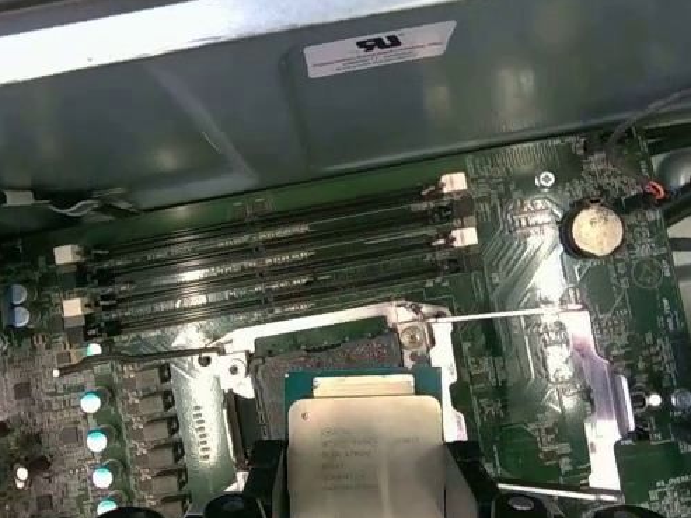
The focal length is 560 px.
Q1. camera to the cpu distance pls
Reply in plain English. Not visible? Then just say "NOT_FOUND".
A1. Around 153 millimeters.

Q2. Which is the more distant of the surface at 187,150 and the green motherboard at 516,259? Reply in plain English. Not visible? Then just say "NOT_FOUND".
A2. The green motherboard at 516,259, by depth.

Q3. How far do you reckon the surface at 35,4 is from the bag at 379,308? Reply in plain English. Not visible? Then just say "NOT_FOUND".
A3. NOT_FOUND

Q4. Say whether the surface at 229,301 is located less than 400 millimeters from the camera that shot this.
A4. Yep.

